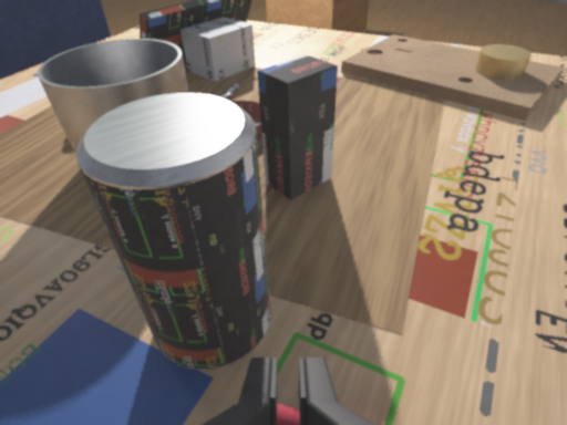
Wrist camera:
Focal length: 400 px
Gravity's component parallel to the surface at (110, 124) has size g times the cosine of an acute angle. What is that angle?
90°
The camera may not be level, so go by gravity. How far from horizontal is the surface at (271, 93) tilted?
90°
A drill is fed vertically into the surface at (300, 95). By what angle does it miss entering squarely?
90°
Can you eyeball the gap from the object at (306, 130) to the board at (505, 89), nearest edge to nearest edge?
7.5 inches
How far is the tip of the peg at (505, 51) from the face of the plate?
0.8 inches
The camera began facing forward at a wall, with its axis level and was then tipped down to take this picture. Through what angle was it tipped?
40°
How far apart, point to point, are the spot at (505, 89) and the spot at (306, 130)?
10.5 inches
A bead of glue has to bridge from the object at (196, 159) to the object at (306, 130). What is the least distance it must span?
3.2 inches
